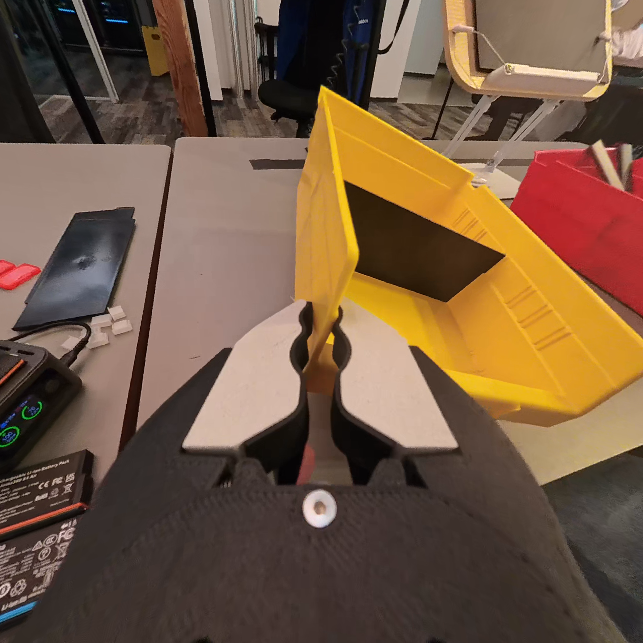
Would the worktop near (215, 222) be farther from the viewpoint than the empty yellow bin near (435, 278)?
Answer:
yes
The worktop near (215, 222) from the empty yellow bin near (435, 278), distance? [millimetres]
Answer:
roughly 302 mm
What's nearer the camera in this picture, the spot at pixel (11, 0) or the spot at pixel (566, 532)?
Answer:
the spot at pixel (566, 532)
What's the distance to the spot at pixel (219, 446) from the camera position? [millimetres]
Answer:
roughly 63 mm
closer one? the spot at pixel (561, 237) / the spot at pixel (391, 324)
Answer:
the spot at pixel (391, 324)
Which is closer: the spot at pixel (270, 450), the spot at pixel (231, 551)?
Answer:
the spot at pixel (231, 551)
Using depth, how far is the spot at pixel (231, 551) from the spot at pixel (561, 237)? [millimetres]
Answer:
roughly 520 mm
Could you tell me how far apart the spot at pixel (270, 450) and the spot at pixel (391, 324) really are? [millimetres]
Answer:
roughly 191 mm
